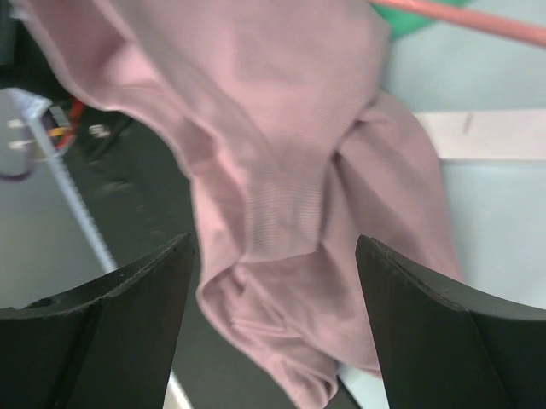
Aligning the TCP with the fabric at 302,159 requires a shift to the right.
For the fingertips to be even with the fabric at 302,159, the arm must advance 6.4 cm.
